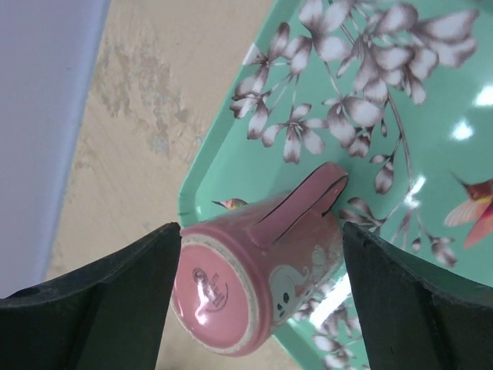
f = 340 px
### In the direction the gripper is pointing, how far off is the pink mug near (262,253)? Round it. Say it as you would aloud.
Two centimetres

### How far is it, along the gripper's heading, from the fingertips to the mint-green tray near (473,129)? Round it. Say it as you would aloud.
Nine centimetres

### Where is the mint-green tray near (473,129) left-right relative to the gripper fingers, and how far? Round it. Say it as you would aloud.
Right: fourteen centimetres

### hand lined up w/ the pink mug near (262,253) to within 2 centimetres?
No

